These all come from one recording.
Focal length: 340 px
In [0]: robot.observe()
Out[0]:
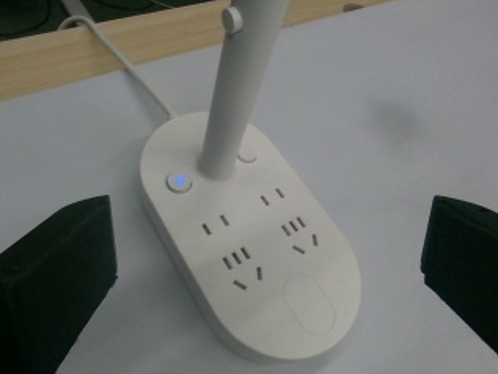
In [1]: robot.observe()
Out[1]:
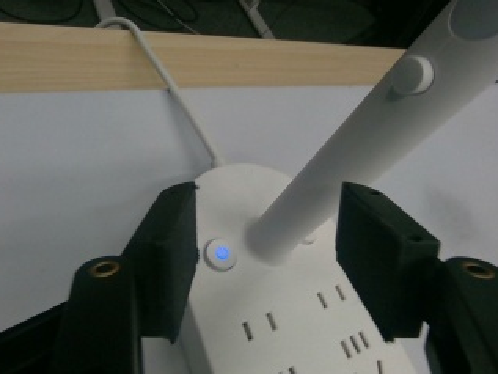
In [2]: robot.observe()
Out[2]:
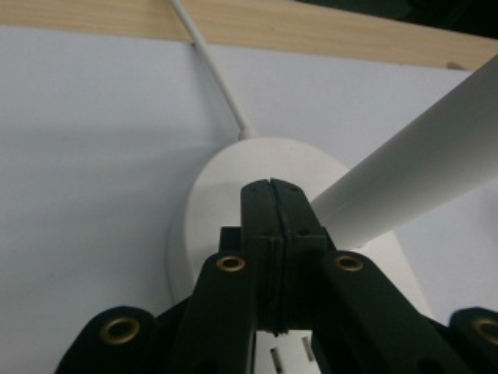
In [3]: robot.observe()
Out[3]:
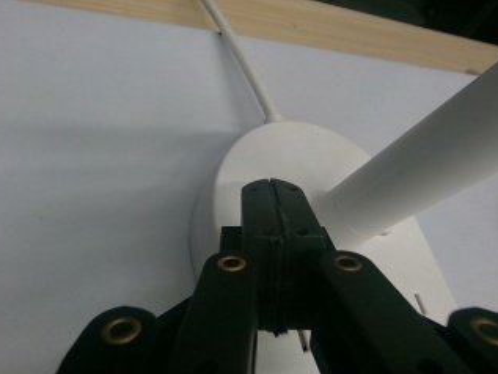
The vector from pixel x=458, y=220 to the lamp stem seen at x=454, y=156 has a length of 16.3 cm.
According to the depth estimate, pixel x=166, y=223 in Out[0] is 20.0 cm from the camera.
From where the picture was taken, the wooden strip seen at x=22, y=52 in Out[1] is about 24.4 cm away.
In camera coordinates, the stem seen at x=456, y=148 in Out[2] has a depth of 7.5 cm.
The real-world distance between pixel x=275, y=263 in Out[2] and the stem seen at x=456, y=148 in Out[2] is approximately 4.6 cm.
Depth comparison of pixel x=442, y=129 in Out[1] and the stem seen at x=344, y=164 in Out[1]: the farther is pixel x=442, y=129 in Out[1].
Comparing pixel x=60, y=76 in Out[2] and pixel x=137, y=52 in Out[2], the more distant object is pixel x=137, y=52 in Out[2].
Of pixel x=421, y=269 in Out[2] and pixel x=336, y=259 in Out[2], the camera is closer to pixel x=336, y=259 in Out[2].
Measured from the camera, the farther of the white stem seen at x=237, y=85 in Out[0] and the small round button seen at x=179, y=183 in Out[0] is the small round button.
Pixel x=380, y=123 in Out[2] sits 24.9 cm from the camera.
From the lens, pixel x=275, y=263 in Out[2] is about 7.7 cm away.
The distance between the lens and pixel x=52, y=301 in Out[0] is 6.5 cm.
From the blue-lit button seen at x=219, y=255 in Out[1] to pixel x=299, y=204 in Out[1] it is 4.7 cm.
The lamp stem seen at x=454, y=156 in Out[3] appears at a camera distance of 8.5 cm.
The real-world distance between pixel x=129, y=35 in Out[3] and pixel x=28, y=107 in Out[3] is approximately 6.8 cm.
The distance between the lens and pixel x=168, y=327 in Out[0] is 20.0 cm.
